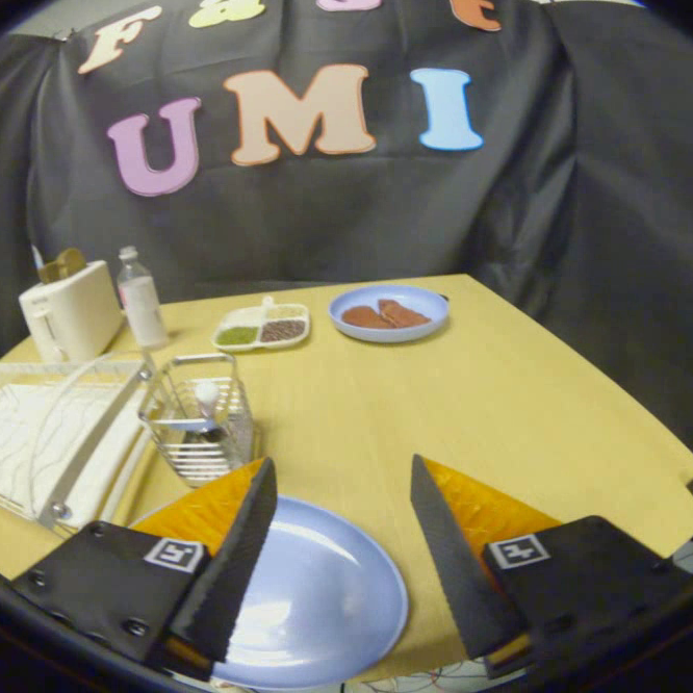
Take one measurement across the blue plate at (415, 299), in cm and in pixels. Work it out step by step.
True span ≈ 19.2 cm
Opposite edges: (330, 314), (447, 314)
Span in the image = 447 - 330 = 117 px
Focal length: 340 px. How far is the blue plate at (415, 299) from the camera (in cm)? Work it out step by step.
Depth = focal length × true span / span in the image = 340 × 19.2 / 117 = 55.8 cm
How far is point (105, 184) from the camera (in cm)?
65.8
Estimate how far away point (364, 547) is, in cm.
19.3
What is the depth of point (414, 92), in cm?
63.0
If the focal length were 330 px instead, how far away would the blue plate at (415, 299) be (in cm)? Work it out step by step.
Depth = focal length × true span / span in the image = 330 × 19.2 / 117 = 54.2 cm
